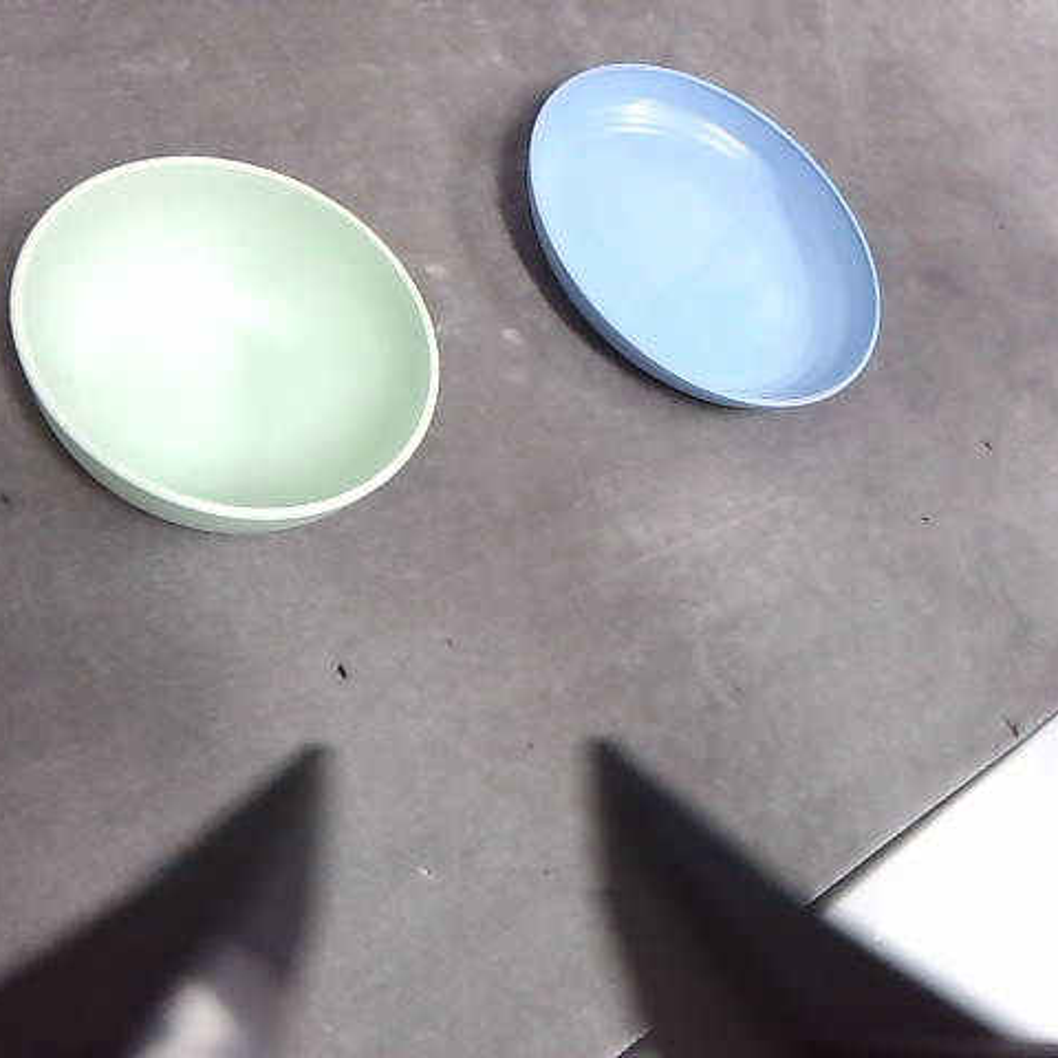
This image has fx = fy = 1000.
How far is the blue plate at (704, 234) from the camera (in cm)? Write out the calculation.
Actual size ≈ 20.0 cm
Edges: (552, 91), (848, 387)
Apparent size = √((848 - 552)² + (387 - 91)²) = 419 px
Depth = focal length · actual size / apparent size = 1000 · 20.0 / 419 = 47.7 cm
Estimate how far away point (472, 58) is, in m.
0.508
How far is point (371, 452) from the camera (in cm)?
34.2
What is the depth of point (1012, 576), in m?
0.508
